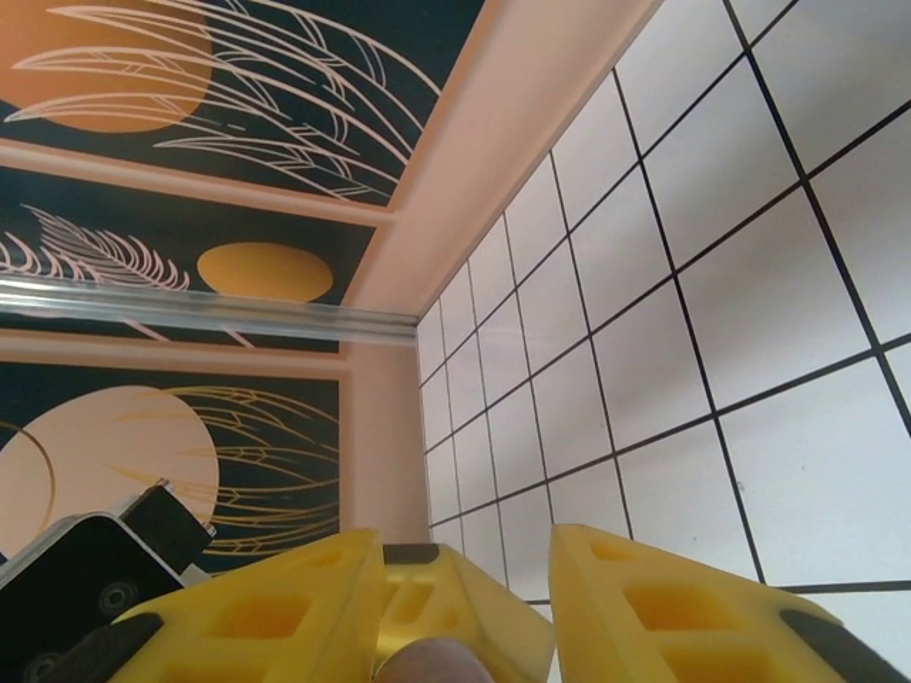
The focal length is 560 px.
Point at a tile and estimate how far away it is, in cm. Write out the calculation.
Position in the image: (820, 451)
Edges: (802, 385), (858, 580)
Apparent span = sqrt((858 - 802)^2 + (580 - 385)^2) = 203 px
Physical span ≈ 9.4 cm
Distance = focal length * physical span / apparent span = 560 * 9.4 / 203 = 25.9 cm
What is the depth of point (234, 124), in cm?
53.0
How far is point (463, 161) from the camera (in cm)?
60.1
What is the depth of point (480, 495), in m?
0.63
